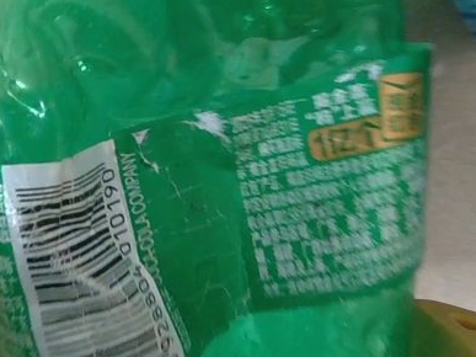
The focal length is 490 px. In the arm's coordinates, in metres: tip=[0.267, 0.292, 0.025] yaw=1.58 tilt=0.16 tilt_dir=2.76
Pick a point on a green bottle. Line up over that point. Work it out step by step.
Green bottle: pixel (193, 164)
Spot straight below the gripper: (193, 322)
Offset right in the picture ~ -0.002 m
Offset up in the picture ~ 0.039 m
Picture right, in the arm's axes = (cos(yaw), sin(yaw)) = (cos(1.58), sin(1.58)) = (-0.009, 1.000)
Picture up, in the arm's axes = (-sin(yaw), cos(yaw)) = (-1.000, -0.009)
Move = offset right * picture right + offset up * picture up = -0.002 * (-0.009, 1.000) + 0.039 * (-1.000, -0.009) = (-0.039, -0.002) m
Goal = tip + move = (0.267, 0.292) + (-0.039, -0.002) = (0.228, 0.290) m
Distance to move = sqrt((-0.039)**2 + (-0.002)**2) = 0.039 m
Lined up before moving (within 0.02 m)? 0.039 >= 0.02, so no
